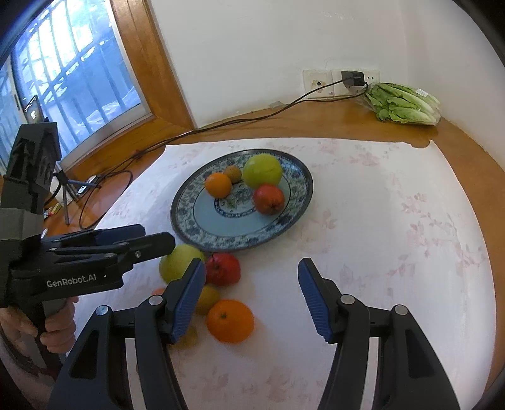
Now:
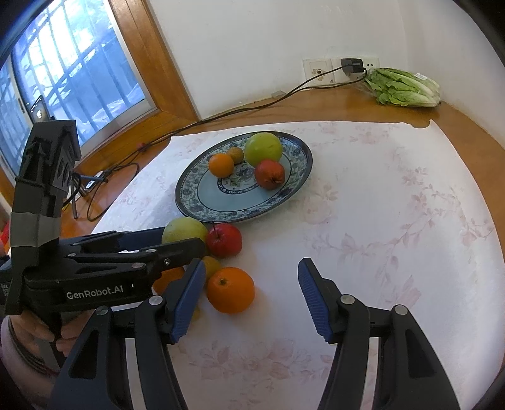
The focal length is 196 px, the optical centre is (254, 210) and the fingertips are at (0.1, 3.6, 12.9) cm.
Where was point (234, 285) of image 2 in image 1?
[233, 315]
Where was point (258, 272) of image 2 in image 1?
[256, 303]
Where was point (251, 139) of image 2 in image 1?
[250, 160]
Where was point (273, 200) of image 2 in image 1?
[272, 228]
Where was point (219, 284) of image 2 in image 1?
[219, 317]
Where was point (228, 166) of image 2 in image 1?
[225, 187]
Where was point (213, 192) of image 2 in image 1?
[210, 213]
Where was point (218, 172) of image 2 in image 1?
[215, 192]
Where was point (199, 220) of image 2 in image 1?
[197, 247]
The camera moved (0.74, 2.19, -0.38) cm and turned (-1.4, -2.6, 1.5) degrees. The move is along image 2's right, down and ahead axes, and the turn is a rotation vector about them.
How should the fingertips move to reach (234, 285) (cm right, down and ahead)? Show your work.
In image 1: (233, 315)
Lens distortion: too large to triangulate
Estimated depth ≈ 12.6 cm
Right of the camera ≈ -1.3 cm
Down from the camera ≈ 5.1 cm
Offset = (right, down, depth) − fingertips = (-1.3, 5.1, 12.6) − (0.1, 3.6, 12.9) = (-1.4, 1.5, -0.3) cm
Between the fingers? maybe
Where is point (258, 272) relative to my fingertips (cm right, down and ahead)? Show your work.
In image 1: (256, 303)
Lens distortion: too large to triangulate
Estimated depth ≈ 15.5 cm
Right of the camera ≈ 0.3 cm
Down from the camera ≈ 5.1 cm
Offset = (right, down, depth) − fingertips = (0.3, 5.1, 15.5) − (0.1, 3.6, 12.9) = (0.2, 1.5, 2.6) cm
Between the fingers? no
